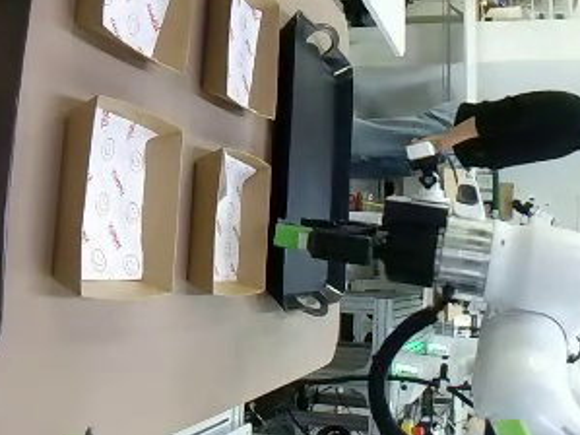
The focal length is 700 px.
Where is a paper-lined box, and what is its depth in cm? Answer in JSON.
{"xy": [121, 173], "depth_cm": 55.9}
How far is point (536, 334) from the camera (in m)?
0.681
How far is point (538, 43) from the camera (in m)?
4.173
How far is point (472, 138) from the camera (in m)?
2.420
